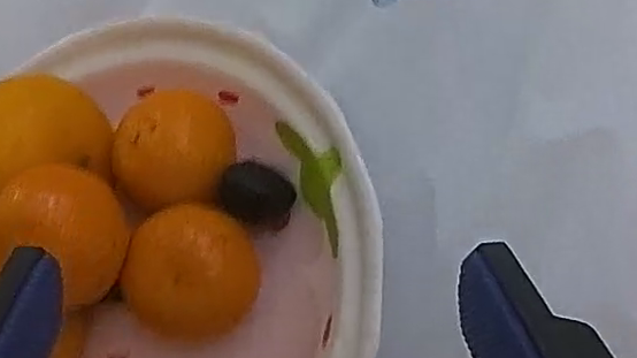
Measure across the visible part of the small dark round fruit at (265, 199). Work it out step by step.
Real size ≈ 2.5 cm
Edge pixels: (221, 177), (291, 212)
Size in the image = sqrt((291 - 221)^2 + (212 - 177)^2) = 78 px
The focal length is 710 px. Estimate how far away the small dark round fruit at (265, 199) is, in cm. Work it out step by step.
Distance = focal length * real size / size in the image = 710 * 2.5 / 78 = 22.8 cm
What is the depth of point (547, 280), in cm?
17.7
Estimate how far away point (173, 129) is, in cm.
22.9
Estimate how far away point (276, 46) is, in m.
0.25
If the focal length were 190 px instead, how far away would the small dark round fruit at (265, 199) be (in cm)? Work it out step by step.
Distance = focal length * real size / size in the image = 190 * 2.5 / 78 = 6.1 cm
